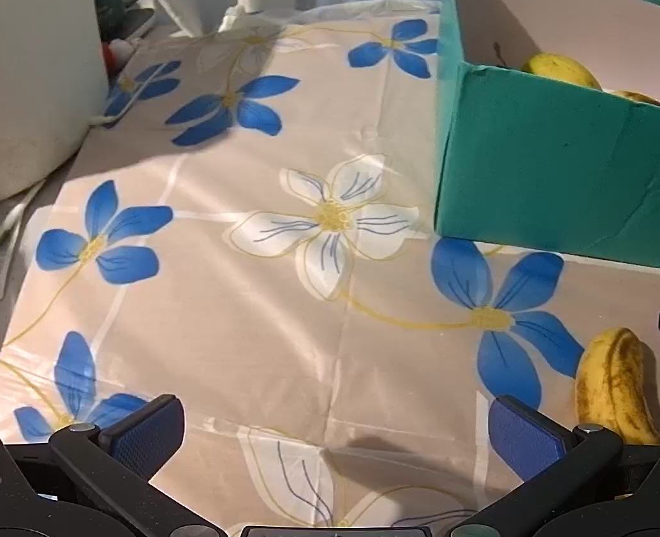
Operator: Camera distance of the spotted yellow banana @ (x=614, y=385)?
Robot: 0.176 meters
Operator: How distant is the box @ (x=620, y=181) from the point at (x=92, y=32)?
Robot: 0.423 meters
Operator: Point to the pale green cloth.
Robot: There isn't a pale green cloth in this view.
